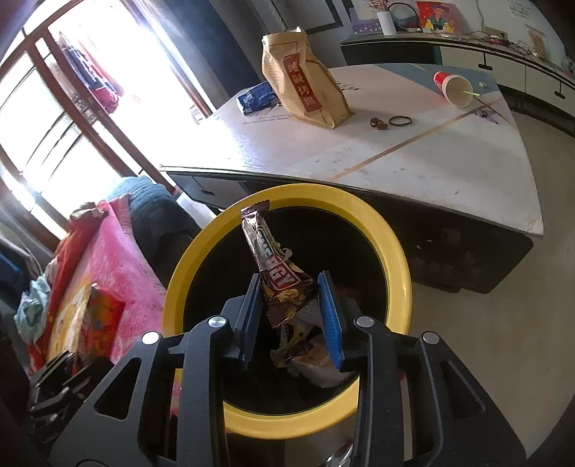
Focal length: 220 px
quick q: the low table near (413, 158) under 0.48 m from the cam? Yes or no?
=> yes
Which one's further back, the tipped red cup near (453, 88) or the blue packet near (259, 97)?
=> the blue packet
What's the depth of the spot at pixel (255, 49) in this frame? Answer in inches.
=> about 57.6 in
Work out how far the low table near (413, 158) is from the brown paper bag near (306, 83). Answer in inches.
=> about 10.4 in
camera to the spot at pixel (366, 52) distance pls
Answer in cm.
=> about 108.7 cm
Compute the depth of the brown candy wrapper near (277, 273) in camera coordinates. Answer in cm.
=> about 11.4 cm
